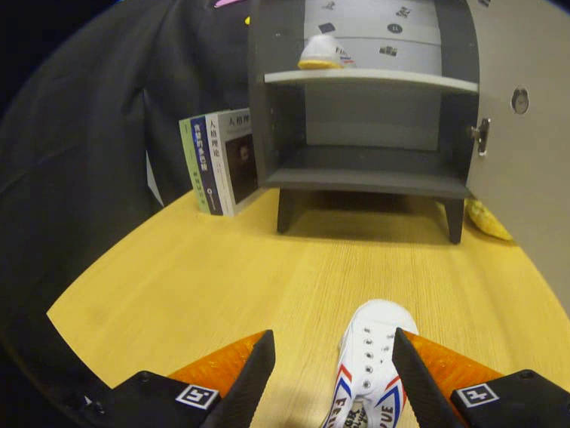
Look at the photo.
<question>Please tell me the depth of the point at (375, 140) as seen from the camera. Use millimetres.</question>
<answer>Depth: 592 mm.</answer>
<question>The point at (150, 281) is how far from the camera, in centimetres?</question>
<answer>40.0 cm from the camera.</answer>
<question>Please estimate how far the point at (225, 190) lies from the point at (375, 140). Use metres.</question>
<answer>Best guess: 0.401 m.</answer>
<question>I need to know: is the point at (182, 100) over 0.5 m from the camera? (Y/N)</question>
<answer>Y</answer>
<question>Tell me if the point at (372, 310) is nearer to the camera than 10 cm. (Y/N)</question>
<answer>N</answer>
